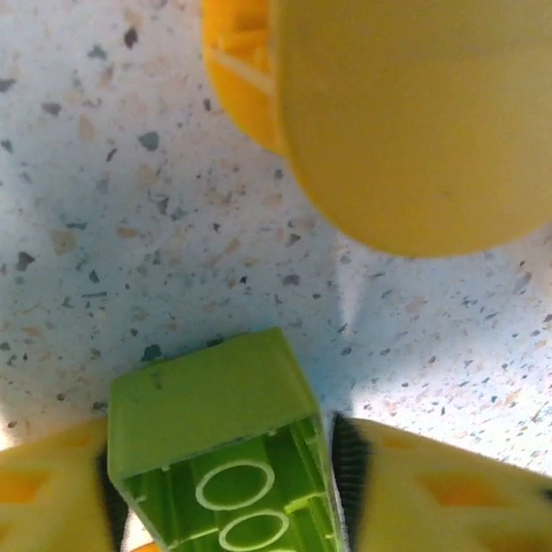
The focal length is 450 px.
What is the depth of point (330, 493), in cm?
7.6
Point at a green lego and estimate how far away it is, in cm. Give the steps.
Location: (220, 462)
Edges: (109, 471), (324, 437)
Apparent span = √((324 - 109)² + (471 - 437)²) = 218 px
Real span ≈ 3.3 cm
Depth = focal length · real span / apparent span = 450 · 3.3 / 218 = 6.8 cm
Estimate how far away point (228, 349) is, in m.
0.080
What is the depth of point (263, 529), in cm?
8.3
